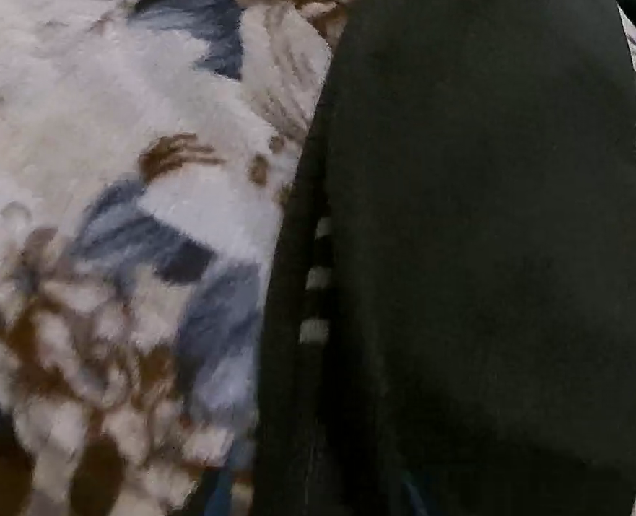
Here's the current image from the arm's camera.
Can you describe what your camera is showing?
A dark piece of fabric, nearly black, covers the right side of the view, with a few short pale stripes along a fold. It lies over a soft, cream-coloured textile patterned with blue-grey leaves and brown floral shapes. The lighting is dim and the picture is a little blurry.
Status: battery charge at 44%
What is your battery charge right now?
44%
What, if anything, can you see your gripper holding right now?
Nothing that I can see.
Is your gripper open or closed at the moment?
Can't tell; the gripper isn't clearly visible.
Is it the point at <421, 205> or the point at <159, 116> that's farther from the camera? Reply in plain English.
Of the point at <421, 205> and the point at <159, 116>, the one farther from the camera is the point at <421, 205>.
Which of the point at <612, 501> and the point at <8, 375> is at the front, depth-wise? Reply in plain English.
When the point at <612, 501> and the point at <8, 375> are compared by distance to the camera, the closer is the point at <8, 375>.
